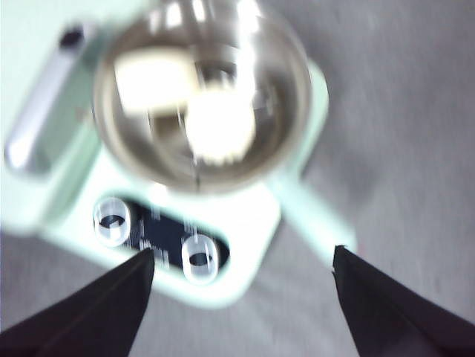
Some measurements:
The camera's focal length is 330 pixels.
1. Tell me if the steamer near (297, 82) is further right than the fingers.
Yep.
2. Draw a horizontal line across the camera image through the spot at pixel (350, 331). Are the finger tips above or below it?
Above.
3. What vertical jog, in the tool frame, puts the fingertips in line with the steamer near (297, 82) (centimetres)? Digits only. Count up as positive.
4.9
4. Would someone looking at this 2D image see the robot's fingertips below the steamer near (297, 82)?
Yep.
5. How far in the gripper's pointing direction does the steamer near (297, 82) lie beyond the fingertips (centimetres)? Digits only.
14.2
